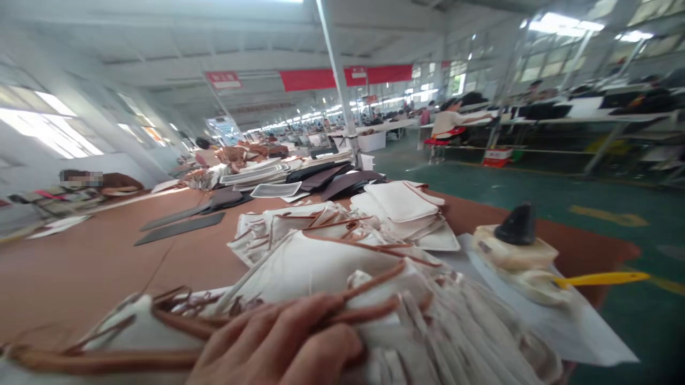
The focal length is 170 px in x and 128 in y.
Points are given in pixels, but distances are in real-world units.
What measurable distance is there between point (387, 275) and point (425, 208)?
469mm

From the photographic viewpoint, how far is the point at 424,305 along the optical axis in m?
0.136

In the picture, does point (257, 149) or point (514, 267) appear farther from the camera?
point (257, 149)

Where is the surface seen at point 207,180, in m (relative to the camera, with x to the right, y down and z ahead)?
(-1.324, -0.185, 1.624)

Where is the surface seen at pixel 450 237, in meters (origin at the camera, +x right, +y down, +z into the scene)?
(0.334, 0.178, 0.525)

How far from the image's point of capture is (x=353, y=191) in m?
0.998

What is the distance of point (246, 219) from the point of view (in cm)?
68.6

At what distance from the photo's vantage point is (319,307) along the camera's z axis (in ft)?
0.419

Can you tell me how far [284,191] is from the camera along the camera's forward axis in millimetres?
1177

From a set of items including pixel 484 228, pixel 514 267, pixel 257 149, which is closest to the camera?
pixel 514 267

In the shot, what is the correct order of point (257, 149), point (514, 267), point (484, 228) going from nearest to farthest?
point (514, 267) → point (484, 228) → point (257, 149)

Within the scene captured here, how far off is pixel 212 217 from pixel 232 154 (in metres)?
0.906

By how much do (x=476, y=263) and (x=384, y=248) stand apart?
1.277ft

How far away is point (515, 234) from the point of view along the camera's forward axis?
0.370 metres

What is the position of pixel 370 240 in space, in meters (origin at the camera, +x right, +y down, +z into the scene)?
(0.048, 0.113, 0.314)

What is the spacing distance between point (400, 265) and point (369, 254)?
0.065 m

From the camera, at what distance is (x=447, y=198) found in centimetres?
83.5

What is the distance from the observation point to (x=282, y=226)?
57.1cm

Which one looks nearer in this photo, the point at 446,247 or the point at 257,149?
the point at 446,247

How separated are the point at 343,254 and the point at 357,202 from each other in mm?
460

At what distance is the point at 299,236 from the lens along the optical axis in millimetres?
299

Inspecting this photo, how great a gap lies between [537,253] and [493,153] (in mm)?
3245
